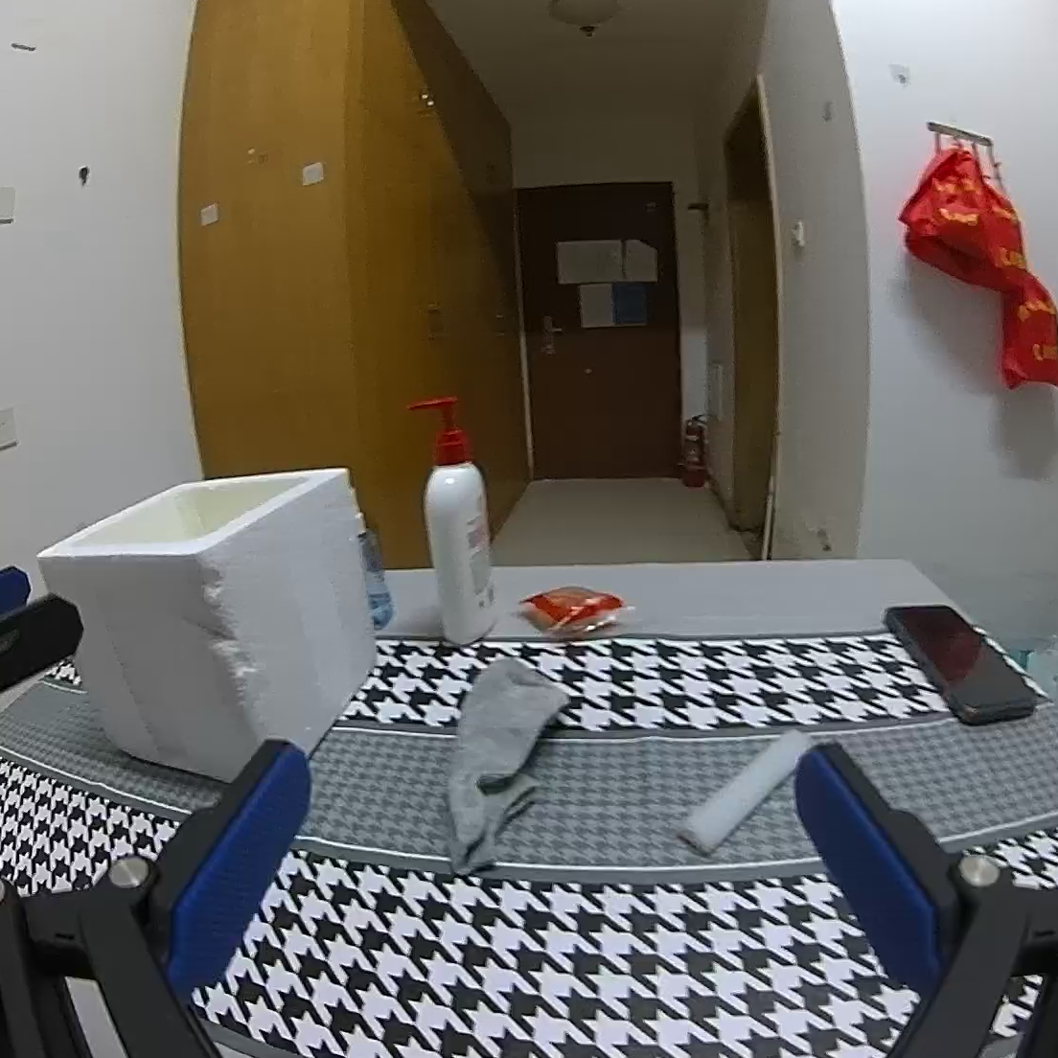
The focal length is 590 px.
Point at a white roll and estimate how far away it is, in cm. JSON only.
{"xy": [718, 817], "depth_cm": 27.7}
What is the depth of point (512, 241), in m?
3.33
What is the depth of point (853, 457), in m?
1.31
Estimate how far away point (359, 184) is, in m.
1.28
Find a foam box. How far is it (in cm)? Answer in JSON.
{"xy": [227, 632], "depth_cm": 27.8}
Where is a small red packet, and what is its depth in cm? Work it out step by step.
Pixel: (568, 609)
Endpoints: (522, 611), (623, 611)
Apparent size = 623 − 522 = 101 px
True size ≈ 8.9 cm
Distance from the camera = focal length × true size / apparent size = 590 × 8.9 / 101 = 52.0 cm
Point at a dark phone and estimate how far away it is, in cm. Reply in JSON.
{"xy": [978, 683], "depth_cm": 34.4}
